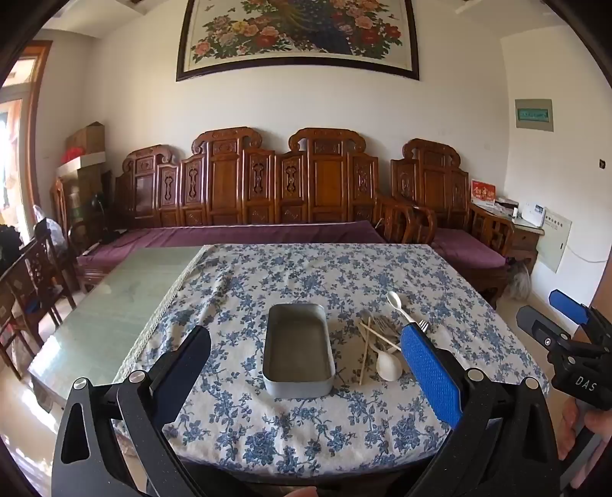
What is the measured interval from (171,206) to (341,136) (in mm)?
1315

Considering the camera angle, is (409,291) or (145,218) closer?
(409,291)

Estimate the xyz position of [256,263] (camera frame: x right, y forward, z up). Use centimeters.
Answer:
(-16.8, 79.9, -1.1)

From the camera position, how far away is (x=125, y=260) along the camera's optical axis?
0.807m

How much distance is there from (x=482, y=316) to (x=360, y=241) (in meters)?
0.803

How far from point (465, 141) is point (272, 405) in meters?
2.104

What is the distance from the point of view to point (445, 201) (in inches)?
59.99

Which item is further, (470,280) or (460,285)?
(470,280)

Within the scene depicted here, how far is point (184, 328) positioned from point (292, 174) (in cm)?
125.2

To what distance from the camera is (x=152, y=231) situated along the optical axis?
56.68 inches

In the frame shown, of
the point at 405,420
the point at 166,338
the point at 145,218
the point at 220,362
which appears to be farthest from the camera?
the point at 145,218

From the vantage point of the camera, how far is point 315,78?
1.267 metres

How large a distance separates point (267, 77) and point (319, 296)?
1.534m

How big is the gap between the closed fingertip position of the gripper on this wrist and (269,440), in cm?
29.5

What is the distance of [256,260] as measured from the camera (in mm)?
819

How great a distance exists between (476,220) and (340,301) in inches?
58.72

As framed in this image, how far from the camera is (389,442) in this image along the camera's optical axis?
27.1cm

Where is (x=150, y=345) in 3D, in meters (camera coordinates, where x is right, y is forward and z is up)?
(-0.360, 0.435, -0.198)

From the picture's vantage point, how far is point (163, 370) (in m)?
0.071

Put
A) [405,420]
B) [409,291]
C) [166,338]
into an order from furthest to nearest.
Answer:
[409,291]
[166,338]
[405,420]

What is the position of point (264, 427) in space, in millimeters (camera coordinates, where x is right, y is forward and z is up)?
(-67, 303, -269)

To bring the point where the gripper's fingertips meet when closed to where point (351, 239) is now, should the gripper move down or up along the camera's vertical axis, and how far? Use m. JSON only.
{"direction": "up", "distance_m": 0.150}

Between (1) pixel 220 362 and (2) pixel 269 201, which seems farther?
(2) pixel 269 201

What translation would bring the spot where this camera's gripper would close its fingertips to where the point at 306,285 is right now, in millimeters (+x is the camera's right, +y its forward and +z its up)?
(2, 553, -40)

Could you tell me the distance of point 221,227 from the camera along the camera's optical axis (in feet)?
4.870

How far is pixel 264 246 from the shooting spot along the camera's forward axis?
92.5cm

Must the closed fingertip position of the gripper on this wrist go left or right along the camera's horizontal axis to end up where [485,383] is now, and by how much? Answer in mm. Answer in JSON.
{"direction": "right", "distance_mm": 65}
